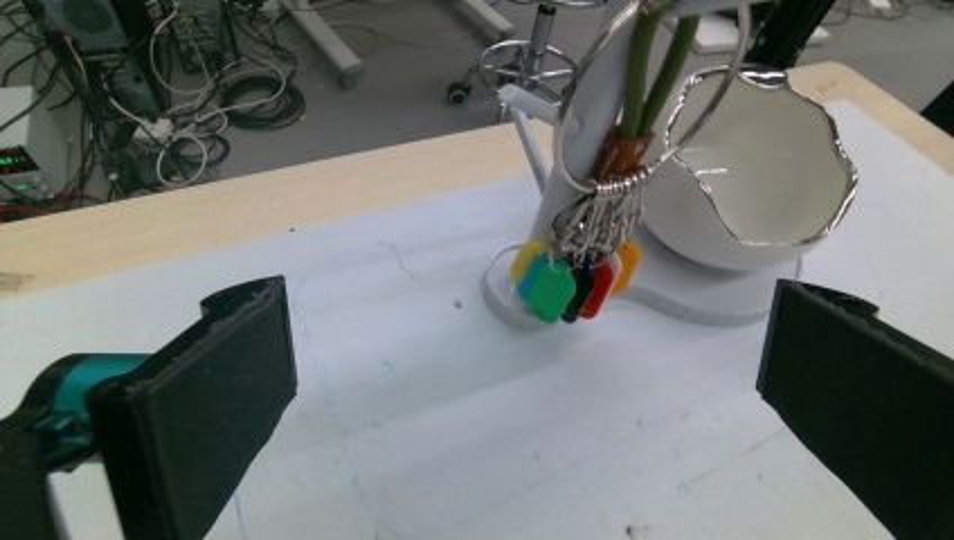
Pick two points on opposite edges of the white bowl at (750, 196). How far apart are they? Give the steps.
True span ≈ 13.0 cm
Opposite edges: (694, 260), (822, 108)
Span in pixels = √((822 − 694)² + (260 − 108)²) = 199 px
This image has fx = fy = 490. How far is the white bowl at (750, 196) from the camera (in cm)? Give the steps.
Depth = focal length × true span ÷ span in pixels = 490 × 13.0 ÷ 199 = 32.0 cm
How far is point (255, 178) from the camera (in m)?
0.375
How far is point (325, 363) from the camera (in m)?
0.275
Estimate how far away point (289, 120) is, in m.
1.340
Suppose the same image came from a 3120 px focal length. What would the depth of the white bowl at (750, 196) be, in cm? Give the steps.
Depth = focal length × true span ÷ span in pixels = 3120 × 13.0 ÷ 199 = 203.8 cm
